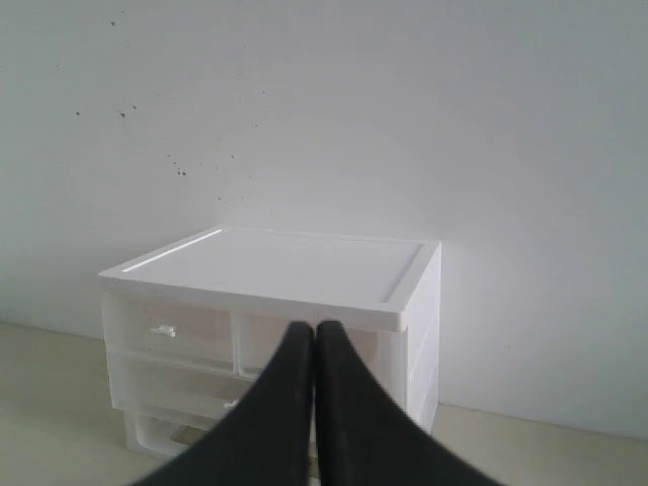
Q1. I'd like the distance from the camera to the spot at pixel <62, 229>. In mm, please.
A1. 903 millimeters

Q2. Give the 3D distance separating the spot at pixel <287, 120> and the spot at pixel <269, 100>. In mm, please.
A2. 37 millimeters

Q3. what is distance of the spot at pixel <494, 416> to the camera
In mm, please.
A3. 698 millimeters

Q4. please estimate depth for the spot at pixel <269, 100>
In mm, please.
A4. 701 millimeters

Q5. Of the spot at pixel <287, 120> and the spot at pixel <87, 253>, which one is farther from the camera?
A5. The spot at pixel <87, 253>

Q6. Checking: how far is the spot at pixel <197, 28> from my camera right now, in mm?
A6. 710 millimeters

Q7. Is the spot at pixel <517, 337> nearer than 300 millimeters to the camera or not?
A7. No

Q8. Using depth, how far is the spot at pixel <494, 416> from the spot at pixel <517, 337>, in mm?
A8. 123 millimeters

